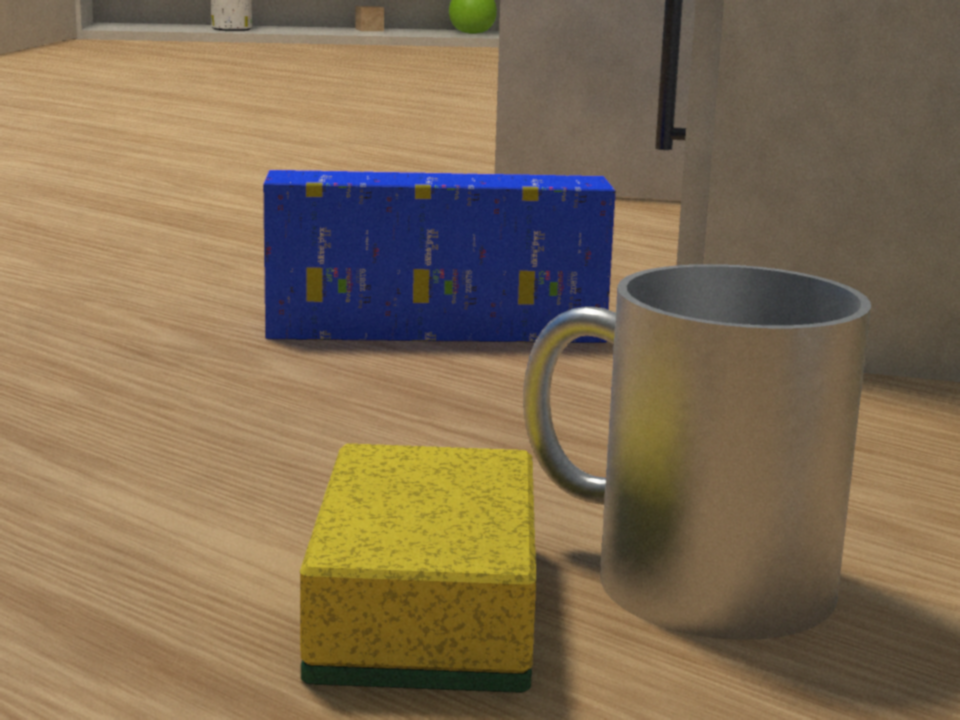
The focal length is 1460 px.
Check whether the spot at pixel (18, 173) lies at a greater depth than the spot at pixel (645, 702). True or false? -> True
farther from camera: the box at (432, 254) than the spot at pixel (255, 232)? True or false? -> False
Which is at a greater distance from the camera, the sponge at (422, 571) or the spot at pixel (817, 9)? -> The spot at pixel (817, 9)
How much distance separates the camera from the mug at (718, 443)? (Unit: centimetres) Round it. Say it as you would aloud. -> Forty-five centimetres
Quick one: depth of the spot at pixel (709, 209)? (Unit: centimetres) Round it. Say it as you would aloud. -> Seventy-four centimetres
